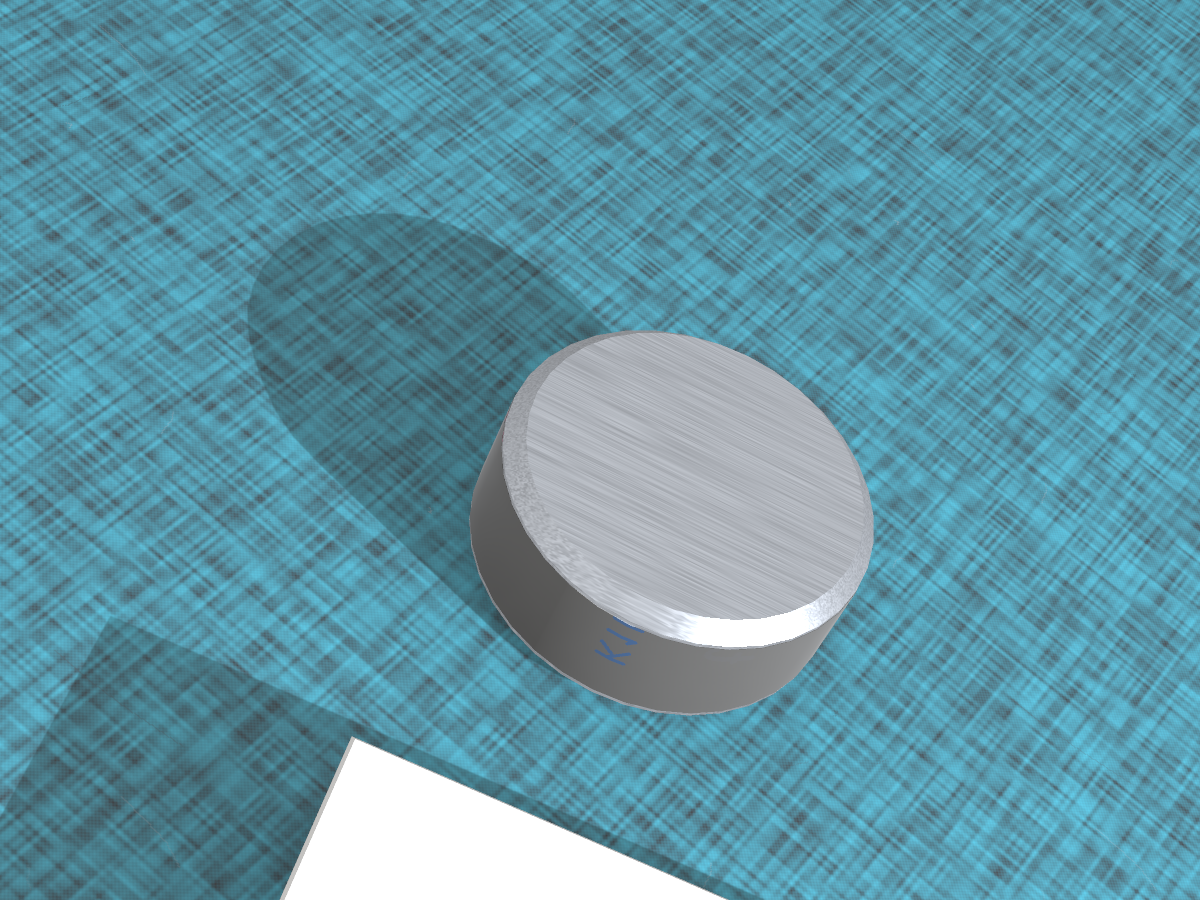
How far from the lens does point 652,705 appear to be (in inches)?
21.12

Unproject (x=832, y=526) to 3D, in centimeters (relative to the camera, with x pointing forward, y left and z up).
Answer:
(54.5, -5.0, -1.7)

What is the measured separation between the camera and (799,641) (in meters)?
0.532

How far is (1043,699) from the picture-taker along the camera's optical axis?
1.902 feet

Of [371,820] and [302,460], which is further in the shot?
[302,460]

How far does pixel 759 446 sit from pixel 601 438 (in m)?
0.037

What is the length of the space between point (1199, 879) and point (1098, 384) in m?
0.144

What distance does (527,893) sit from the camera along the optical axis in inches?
18.63

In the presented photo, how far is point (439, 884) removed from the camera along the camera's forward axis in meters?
0.469

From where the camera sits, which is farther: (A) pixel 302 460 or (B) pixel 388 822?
(A) pixel 302 460

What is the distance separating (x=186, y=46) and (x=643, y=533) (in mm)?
189

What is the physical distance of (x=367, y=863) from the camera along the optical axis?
46.7cm

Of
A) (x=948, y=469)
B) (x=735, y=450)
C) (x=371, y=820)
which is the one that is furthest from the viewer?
(x=948, y=469)

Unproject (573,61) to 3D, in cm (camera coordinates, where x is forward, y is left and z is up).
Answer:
(66.5, 0.7, 10.3)

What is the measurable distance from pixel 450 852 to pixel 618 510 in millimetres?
90

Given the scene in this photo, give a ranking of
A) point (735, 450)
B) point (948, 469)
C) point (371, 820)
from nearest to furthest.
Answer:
1. point (371, 820)
2. point (735, 450)
3. point (948, 469)

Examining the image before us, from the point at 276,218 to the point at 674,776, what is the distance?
0.167m

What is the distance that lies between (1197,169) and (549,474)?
27.7cm

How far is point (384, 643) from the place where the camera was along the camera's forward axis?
0.533m

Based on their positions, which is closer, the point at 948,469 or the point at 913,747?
the point at 913,747

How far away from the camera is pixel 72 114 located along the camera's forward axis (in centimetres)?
59.8

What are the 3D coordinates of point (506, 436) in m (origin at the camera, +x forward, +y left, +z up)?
(0.536, 0.020, 0.003)

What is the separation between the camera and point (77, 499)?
0.531m
